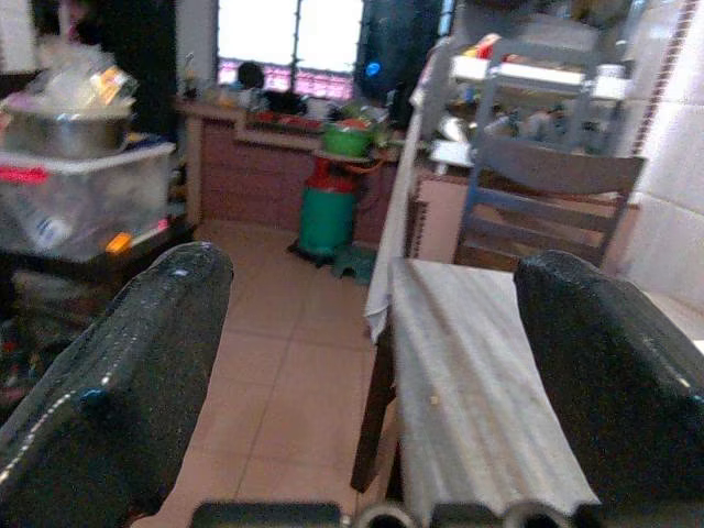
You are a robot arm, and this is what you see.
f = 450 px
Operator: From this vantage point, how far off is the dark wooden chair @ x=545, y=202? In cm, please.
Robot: 107.5 centimetres
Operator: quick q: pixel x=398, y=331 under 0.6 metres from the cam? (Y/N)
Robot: Y
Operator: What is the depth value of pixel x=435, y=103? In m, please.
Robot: 1.146 metres
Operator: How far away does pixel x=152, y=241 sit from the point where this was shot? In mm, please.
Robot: 1216 millimetres
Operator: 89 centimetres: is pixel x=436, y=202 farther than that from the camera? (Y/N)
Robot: Y
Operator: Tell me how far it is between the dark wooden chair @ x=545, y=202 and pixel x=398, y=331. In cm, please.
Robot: 81.4 centimetres
